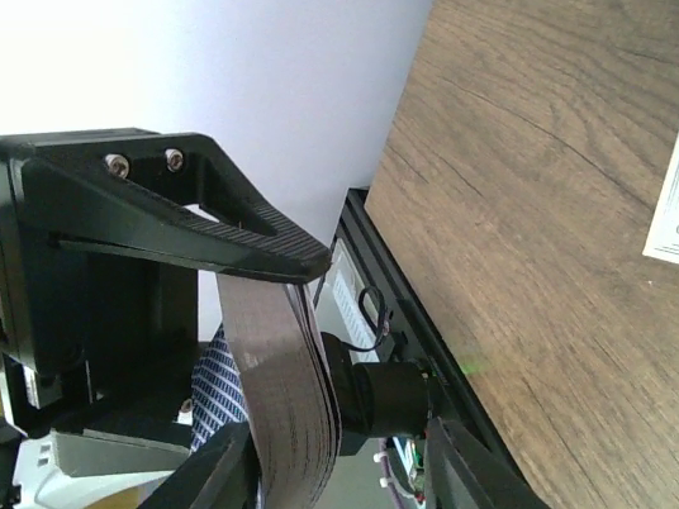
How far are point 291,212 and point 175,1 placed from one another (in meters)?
0.27

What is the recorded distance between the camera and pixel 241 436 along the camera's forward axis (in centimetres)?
8.5

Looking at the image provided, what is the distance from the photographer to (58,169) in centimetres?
12.2

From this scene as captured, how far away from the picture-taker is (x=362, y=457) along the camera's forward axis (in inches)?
21.33

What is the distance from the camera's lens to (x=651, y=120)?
10.16 inches

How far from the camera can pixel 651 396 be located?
24.4cm

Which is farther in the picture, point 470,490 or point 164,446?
point 164,446

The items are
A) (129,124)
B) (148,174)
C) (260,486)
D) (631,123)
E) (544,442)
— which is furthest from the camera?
(129,124)

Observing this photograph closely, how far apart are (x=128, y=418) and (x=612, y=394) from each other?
0.24m

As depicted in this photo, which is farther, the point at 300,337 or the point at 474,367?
the point at 474,367

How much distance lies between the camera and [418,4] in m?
0.54

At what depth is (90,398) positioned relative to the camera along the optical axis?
0.526 feet

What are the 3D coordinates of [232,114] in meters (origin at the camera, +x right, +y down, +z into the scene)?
(-0.120, -0.157, 0.557)

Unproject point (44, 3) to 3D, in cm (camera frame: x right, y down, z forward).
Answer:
(-26.9, -23.0, 45.2)

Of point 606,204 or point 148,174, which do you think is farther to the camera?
point 606,204

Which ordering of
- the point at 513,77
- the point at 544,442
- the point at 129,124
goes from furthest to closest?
the point at 129,124, the point at 513,77, the point at 544,442

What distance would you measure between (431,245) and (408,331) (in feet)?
0.27

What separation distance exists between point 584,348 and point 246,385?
0.25 m

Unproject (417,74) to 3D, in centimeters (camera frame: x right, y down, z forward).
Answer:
(7.7, -17.9, 49.5)

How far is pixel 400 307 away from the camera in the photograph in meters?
0.48

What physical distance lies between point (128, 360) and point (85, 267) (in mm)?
42

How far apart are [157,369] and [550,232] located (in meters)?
0.25

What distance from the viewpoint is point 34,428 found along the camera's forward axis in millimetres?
159
